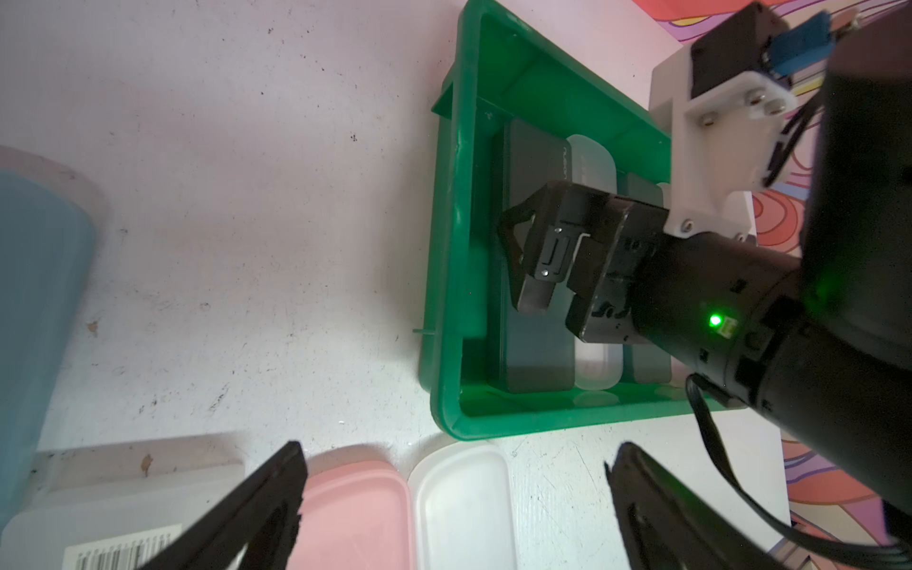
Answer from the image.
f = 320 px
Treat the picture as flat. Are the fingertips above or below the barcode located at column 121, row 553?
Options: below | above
above
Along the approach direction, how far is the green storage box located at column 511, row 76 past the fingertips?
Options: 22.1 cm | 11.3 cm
22.1 cm
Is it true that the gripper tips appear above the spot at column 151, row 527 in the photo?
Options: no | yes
yes
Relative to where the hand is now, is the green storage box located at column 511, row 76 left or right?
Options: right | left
right
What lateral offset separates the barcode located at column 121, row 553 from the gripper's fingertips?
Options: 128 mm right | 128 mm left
128 mm left
